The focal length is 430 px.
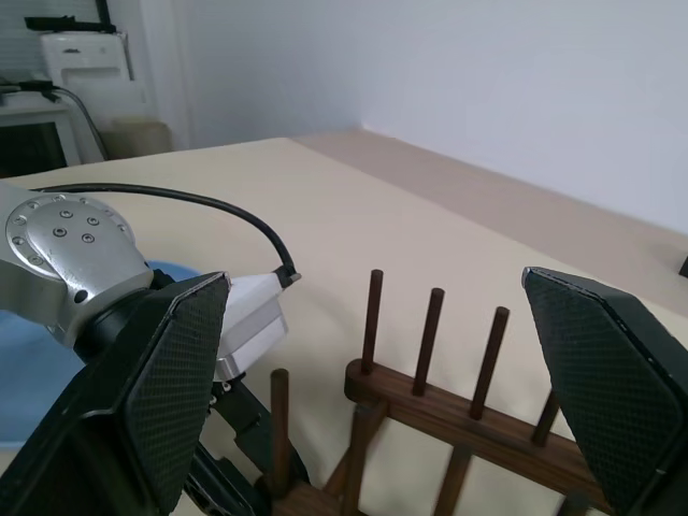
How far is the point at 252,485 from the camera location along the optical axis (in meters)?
0.195

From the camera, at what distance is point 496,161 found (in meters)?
0.714

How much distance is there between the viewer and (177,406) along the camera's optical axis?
0.071 m

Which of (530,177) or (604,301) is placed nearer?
(604,301)

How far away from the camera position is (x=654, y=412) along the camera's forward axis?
6.1cm

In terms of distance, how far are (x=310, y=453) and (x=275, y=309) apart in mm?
97

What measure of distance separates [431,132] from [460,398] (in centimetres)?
63.0

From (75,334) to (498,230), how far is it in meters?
0.481

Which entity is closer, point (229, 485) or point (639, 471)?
point (639, 471)

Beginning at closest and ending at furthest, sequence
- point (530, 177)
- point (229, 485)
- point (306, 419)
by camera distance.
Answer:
point (229, 485) → point (306, 419) → point (530, 177)

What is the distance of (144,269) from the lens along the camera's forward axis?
20.5 centimetres

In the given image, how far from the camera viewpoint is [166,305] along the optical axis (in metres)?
0.074

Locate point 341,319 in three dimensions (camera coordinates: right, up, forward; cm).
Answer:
(0.2, -5.3, 36.0)

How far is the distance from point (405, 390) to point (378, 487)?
6.0 cm

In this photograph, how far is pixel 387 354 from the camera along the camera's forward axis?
32.8 centimetres

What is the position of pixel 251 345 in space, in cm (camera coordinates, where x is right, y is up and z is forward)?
(-4.1, -4.2, 20.1)

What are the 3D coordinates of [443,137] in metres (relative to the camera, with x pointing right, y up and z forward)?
(0.193, 0.222, 0.778)

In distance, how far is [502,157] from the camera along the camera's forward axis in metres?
0.703

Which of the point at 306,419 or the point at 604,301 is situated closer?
the point at 604,301

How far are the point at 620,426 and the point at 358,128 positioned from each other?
914 mm

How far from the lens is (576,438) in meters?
0.080

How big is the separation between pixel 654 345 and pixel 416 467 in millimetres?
207

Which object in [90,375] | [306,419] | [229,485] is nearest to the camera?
[90,375]
